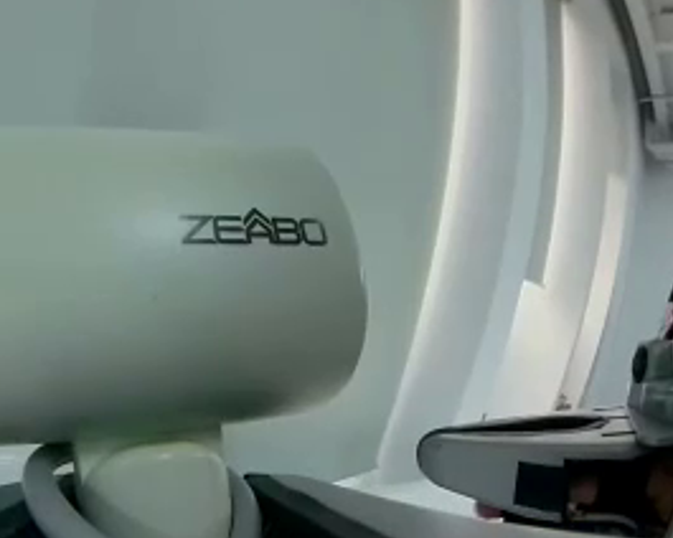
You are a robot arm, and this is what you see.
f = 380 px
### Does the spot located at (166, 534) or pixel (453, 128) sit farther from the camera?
pixel (453, 128)

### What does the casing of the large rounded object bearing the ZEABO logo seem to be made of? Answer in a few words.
Smooth, pale plastic

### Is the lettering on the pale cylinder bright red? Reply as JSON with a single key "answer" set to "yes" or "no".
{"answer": "no"}

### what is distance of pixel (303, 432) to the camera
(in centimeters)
82.3

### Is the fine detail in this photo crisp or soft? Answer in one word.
Soft

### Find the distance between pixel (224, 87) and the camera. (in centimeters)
53.0

